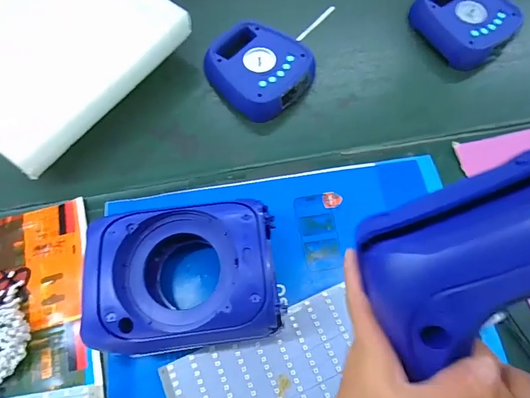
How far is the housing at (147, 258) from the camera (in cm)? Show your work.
Edges: (83, 277), (275, 277)
Actual size: about 24.7 cm
Apparent size = 275 - 83 = 192 px
Focal length: about 370 px
Distance from the camera = focal length * actual size / apparent size = 370 * 24.7 / 192 = 47.6 cm
